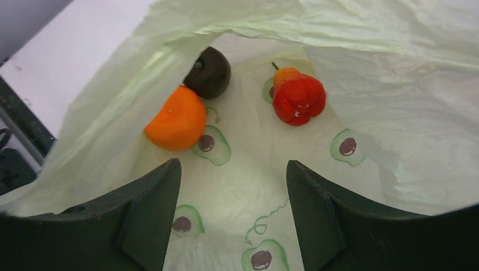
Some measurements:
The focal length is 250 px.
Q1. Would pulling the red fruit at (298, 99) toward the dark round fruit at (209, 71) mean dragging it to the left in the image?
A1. Yes

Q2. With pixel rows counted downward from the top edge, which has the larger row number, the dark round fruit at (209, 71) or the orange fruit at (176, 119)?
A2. The orange fruit

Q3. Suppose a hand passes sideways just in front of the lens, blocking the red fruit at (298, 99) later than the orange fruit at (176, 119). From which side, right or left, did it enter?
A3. Left

